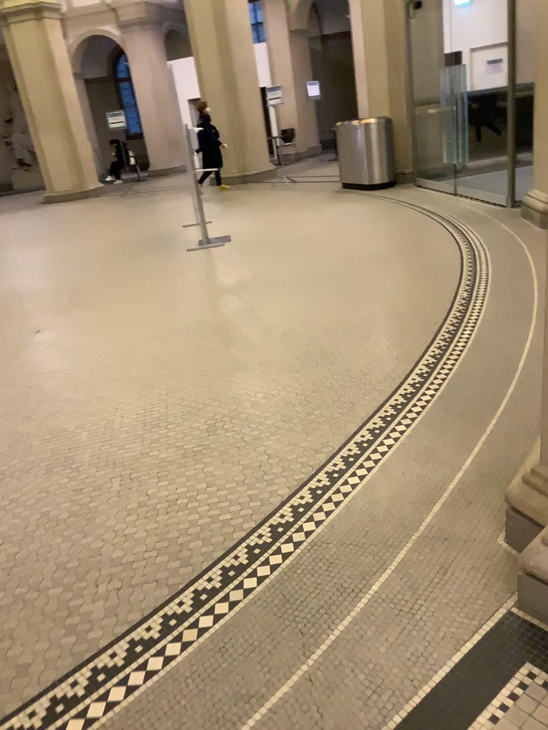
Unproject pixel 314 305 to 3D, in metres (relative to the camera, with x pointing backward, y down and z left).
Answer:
(-4.47, -0.38, -0.30)

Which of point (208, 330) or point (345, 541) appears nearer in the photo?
point (345, 541)

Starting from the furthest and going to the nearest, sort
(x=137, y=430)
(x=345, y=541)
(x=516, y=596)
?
1. (x=137, y=430)
2. (x=345, y=541)
3. (x=516, y=596)

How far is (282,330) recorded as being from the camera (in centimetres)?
407

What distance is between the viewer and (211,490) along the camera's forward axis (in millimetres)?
2436

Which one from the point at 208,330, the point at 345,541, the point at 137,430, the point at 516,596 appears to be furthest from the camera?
the point at 208,330

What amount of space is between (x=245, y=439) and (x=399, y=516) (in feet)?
2.91

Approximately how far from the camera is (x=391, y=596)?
5.85 ft

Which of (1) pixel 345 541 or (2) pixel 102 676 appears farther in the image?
(1) pixel 345 541

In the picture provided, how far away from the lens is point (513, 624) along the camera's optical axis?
5.35 ft

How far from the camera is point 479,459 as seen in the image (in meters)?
2.36

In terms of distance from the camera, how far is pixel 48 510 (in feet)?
8.05

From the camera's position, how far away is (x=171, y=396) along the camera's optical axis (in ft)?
10.9

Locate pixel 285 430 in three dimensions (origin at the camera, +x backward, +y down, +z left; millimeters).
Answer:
(-2805, 341, -59)

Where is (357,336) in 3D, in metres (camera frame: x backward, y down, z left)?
(-3.79, -0.13, -0.53)

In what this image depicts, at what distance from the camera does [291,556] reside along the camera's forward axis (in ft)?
6.61

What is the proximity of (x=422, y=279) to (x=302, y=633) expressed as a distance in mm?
3462

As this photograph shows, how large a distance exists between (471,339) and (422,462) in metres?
1.34

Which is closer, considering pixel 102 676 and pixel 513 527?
pixel 102 676

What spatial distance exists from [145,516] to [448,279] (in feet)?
10.4

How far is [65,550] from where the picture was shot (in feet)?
7.18

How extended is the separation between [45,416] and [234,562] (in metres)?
1.75

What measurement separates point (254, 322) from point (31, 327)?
1932 millimetres
